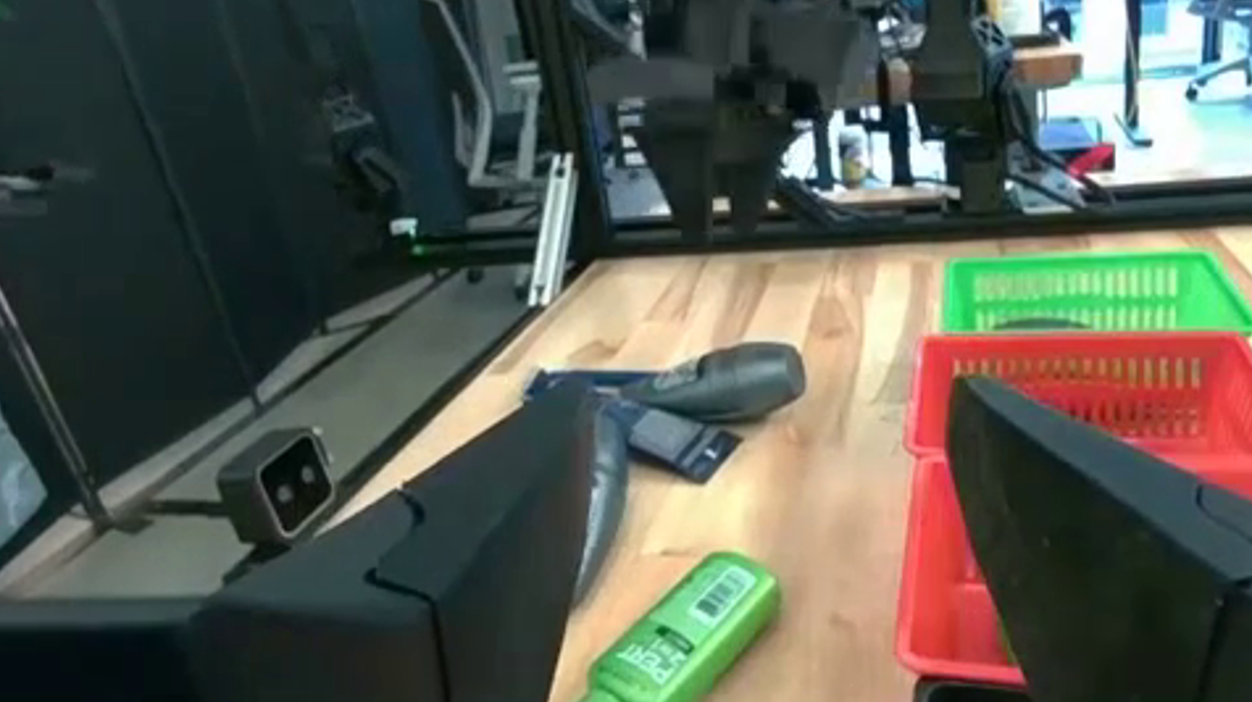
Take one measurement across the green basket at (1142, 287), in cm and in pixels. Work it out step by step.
Actual size ≈ 16.1 cm
Opposite edges: (948, 291), (1237, 291)
Size in pixels = 1237 - 948 = 289 px
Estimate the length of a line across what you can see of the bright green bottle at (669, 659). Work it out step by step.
Actual size ≈ 3.4 cm
Opposite edges: (635, 625), (702, 692)
Size in pixels = sqrt((702 - 635)^2 + (692 - 625)^2) = 95 px
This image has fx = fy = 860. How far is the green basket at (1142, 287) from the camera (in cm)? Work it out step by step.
Depth = focal length * actual size / size in pixels = 860 * 16.1 / 289 = 47.9 cm
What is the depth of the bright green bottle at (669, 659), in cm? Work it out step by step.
Depth = focal length * actual size / size in pixels = 860 * 3.4 / 95 = 30.8 cm
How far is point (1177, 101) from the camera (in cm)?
438.2
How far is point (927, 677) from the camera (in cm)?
24.7
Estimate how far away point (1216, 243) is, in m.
0.660
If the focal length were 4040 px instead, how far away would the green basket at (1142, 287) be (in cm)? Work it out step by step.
Depth = focal length * actual size / size in pixels = 4040 * 16.1 / 289 = 225.1 cm
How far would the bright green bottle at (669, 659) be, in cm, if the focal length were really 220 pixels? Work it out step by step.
Depth = focal length * actual size / size in pixels = 220 * 3.4 / 95 = 7.9 cm
